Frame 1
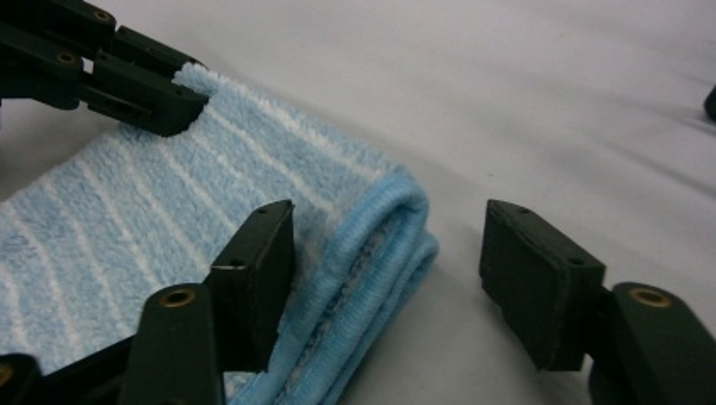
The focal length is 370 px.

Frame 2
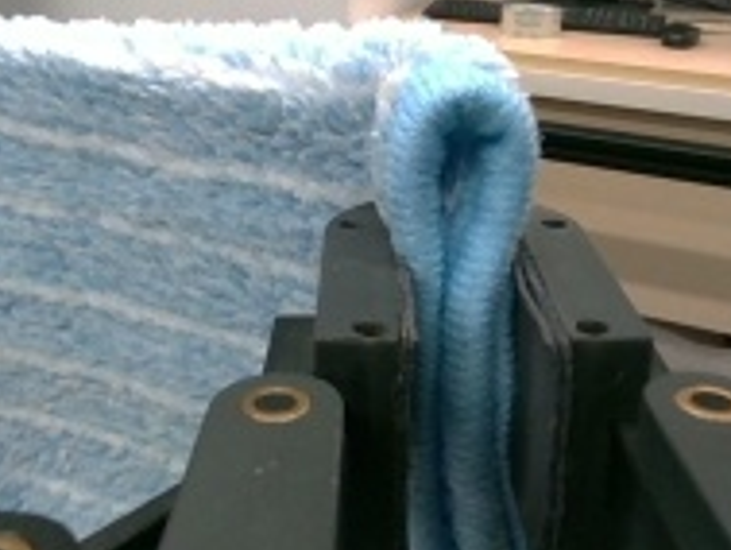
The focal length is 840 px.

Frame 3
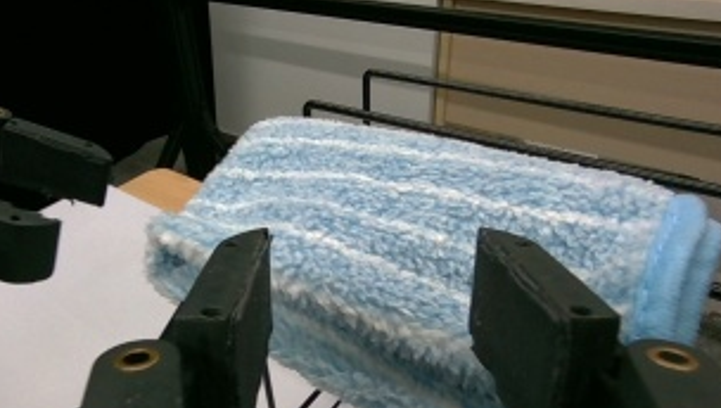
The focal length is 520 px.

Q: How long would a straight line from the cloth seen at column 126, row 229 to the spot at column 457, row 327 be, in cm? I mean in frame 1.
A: ~10.4cm
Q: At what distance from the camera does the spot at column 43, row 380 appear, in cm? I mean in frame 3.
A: ~42.3cm
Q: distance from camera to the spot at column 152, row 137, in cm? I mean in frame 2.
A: ~12.4cm
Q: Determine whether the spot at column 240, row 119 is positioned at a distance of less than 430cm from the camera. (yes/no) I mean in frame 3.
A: yes
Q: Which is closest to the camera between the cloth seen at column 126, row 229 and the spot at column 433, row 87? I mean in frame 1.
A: the cloth seen at column 126, row 229
